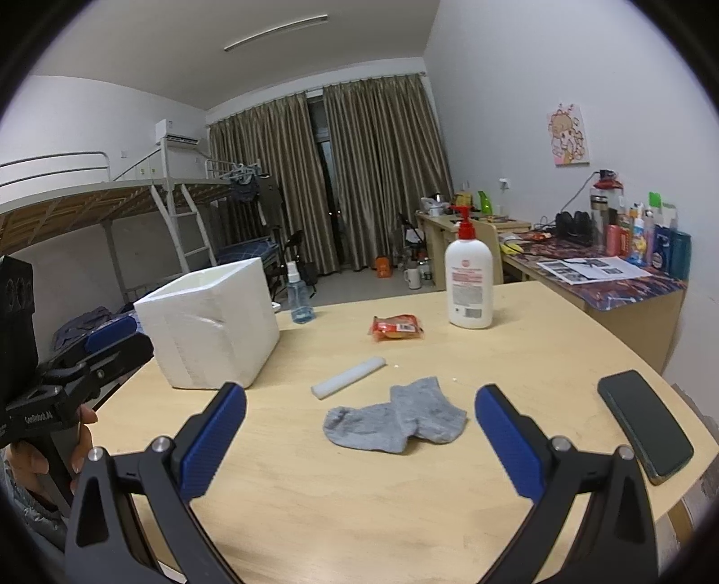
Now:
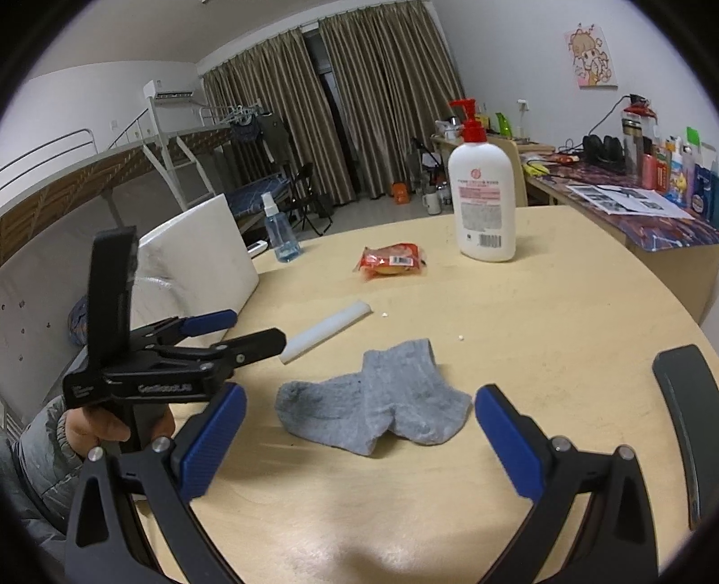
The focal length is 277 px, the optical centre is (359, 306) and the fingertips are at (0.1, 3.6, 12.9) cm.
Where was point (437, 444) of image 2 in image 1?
[447, 442]
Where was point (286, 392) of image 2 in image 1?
[334, 414]
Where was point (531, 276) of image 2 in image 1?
[504, 337]
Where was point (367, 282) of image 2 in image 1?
[378, 343]
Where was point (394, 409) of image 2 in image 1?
[417, 419]
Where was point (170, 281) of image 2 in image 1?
[222, 324]
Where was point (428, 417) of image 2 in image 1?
[440, 425]
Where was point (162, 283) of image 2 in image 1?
[215, 324]
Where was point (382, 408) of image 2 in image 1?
[410, 418]
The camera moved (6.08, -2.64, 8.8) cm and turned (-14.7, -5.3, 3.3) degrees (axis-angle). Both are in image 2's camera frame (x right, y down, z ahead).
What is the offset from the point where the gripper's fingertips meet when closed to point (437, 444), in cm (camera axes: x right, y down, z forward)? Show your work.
In image 1: (447, 442)
Lens distortion: too large to triangulate
Depth by eye ≈ 15.9 cm
Right of the camera ≈ 5.1 cm
Down from the camera ≈ 9.0 cm
Offset = (right, down, depth) − fingertips = (5.1, 9.0, 15.9) − (0.1, 3.6, 12.9) = (5.0, 5.4, 3.0) cm
Between the fingers? no
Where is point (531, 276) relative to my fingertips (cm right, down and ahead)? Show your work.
In image 1: (504, 337)
Lens distortion: too large to triangulate
Depth by eye ≈ 27.0 cm
Right of the camera ≈ 19.6 cm
Down from the camera ≈ -3.4 cm
Offset = (right, down, depth) − fingertips = (19.6, -3.4, 27.0) − (0.1, 3.6, 12.9) = (19.5, -7.0, 14.1) cm
Between the fingers? no
